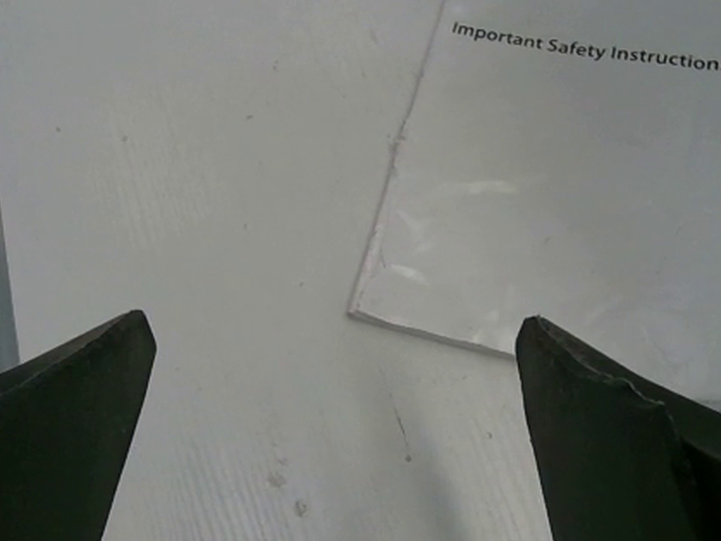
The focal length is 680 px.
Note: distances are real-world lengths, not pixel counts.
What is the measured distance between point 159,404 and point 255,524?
0.221 feet

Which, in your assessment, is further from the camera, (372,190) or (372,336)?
(372,190)

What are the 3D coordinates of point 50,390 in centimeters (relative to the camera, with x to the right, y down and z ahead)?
(-4.8, 1.8, 10.3)

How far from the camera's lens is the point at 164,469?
0.286 m

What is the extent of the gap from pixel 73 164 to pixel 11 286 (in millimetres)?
69

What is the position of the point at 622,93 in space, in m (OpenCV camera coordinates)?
(0.125, -0.084, 0.319)

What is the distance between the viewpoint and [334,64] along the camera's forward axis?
0.350 meters

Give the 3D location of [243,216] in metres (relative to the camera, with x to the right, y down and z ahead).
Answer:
(-0.056, -0.026, 0.324)

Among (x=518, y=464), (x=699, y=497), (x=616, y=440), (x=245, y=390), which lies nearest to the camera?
(x=699, y=497)

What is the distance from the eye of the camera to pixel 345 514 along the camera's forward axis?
274 mm

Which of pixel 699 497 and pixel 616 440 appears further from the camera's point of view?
pixel 616 440

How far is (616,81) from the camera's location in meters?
0.322

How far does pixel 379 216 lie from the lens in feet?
1.032

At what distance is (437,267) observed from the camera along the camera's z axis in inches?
11.85

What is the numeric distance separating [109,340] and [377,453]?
175mm

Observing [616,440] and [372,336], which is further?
[372,336]

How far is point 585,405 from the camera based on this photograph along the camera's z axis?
0.108 metres

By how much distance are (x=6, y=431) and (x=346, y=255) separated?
22.8 cm

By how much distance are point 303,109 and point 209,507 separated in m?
0.193

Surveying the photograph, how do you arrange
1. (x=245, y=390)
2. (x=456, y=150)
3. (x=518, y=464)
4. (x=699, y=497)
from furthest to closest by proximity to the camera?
(x=456, y=150)
(x=245, y=390)
(x=518, y=464)
(x=699, y=497)

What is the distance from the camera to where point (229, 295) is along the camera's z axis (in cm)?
31.1

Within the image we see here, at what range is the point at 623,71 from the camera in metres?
0.323

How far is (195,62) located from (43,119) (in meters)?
0.086
